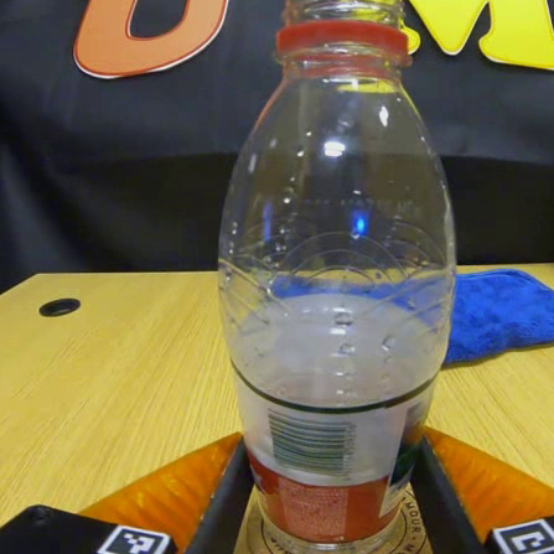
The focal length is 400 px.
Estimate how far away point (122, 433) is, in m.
0.20
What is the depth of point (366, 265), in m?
0.08
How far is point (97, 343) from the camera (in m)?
0.30
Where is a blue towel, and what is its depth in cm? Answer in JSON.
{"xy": [516, 314], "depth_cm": 33.1}
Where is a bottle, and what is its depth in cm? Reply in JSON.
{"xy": [340, 264], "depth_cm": 8.0}
